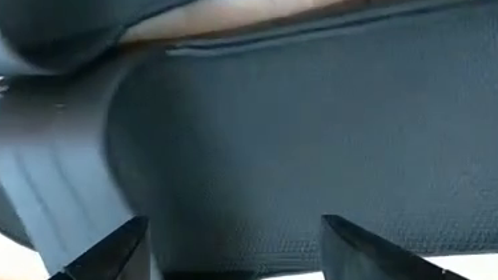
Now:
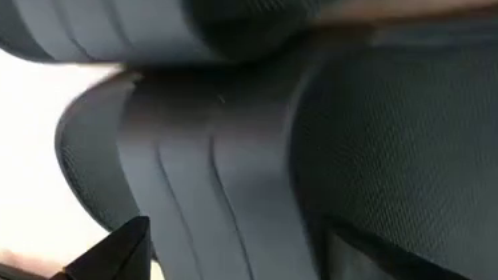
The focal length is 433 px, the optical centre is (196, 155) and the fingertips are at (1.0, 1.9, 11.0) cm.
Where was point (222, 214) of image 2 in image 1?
[79, 211]
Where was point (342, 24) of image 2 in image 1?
[147, 41]
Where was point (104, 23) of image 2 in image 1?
out of view
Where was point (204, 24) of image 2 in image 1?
[21, 45]
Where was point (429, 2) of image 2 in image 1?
[217, 21]
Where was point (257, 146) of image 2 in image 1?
[85, 143]
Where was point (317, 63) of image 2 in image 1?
[124, 73]
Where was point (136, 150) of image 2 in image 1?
[3, 155]
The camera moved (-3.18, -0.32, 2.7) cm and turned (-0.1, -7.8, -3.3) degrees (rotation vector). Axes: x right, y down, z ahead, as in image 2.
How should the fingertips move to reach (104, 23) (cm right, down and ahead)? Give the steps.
Match in image 1: out of view, so can't triangulate
Depth ~ 11.0 cm
Right of the camera = (x - centre x) * depth / focal length = (104 - 196) * 11.0 / 433 = -2.3 cm
Down from the camera = (y - centre y) * depth / focal length = (23 - 155) * 11.0 / 433 = -3.4 cm
From the fingertips = (right, down, depth) - fingertips = (-2.3, -3.4, 11.0) - (1.0, 1.9, 11.0) = (-3.3, -5.3, 0.0) cm
Between the fingers? no
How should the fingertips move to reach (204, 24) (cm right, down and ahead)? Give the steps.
Match in image 1: (21, 45)
Lens distortion: small
Corrected for the turn = (21, 45) rotated by (0.1, 7.8, 3.3) degrees = (93, 41)
Disparity in x = 93 - 204 = -111 px
Pixels from centre = 93 - 196 = -103 px
Depth = (focal length * move right - pixels from centre * move ahead) / disparity = (433 * (-3.18) - (-103) * 2.7) / (-111) = (-1376.94 - (-278.1)) / (-111) = -1098.84 / (-111) = 9.9 cm
Right of the camera = (x - centre x) * depth / focal length = (204 - 196) * 9.9 / 433 = 0.2 cm
Down from the camera = (y - centre y) * depth / focal length = (24 - 155) * 9.9 / 433 = -3.0 cm
From the fingertips = (right, down, depth) - fingertips = (0.2, -3.0, 9.9) - (1.0, 1.9, 11.0) = (-0.8, -4.9, -1.1) cm
Between the fingers? no
